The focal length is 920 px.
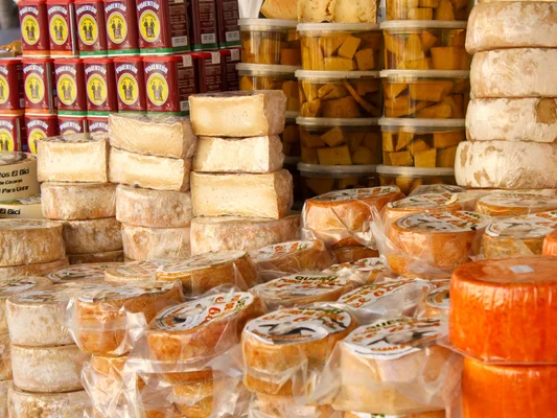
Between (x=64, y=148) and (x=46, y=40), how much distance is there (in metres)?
0.73

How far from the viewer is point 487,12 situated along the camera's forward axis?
2591 millimetres

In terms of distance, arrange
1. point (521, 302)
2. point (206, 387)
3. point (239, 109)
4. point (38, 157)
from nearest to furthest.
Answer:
point (521, 302), point (206, 387), point (239, 109), point (38, 157)

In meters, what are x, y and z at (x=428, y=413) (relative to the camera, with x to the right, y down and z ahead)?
(0.26, 0.35, 1.59)

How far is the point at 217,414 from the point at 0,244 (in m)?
1.31

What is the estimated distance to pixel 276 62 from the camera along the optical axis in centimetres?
343

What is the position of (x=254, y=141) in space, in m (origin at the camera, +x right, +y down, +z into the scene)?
(-0.07, -0.21, 2.82)

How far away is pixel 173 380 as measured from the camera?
1.94 meters

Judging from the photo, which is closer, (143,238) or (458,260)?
(458,260)

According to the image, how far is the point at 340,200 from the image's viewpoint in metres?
2.68

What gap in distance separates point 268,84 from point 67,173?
81 centimetres

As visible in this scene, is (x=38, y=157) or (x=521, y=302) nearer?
(x=521, y=302)

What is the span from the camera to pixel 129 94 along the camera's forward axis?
341 cm

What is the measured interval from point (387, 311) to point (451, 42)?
1.36 meters

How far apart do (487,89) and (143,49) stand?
1.34m

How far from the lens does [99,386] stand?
2171 mm

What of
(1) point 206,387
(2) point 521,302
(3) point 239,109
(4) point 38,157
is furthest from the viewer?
(4) point 38,157

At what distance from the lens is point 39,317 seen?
7.80 feet

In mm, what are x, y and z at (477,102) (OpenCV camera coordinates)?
(582, -311, 2679)

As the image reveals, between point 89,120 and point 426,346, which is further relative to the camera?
point 89,120

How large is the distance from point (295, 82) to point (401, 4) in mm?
607

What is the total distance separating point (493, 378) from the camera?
1.47 m

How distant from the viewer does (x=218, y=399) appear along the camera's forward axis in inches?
75.7
